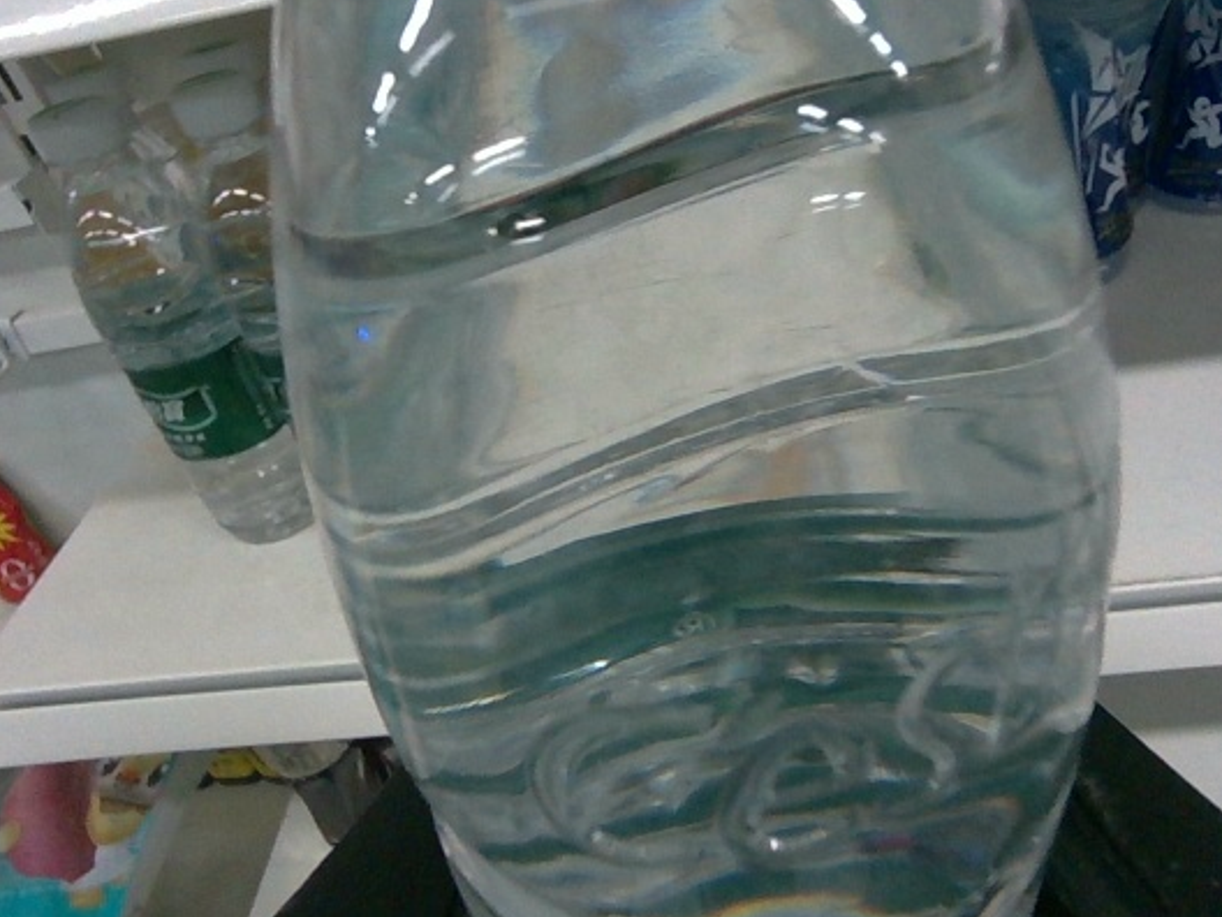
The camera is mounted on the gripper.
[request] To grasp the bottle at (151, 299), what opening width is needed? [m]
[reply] 0.051 metres.
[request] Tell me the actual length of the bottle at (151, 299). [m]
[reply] 0.222 metres.
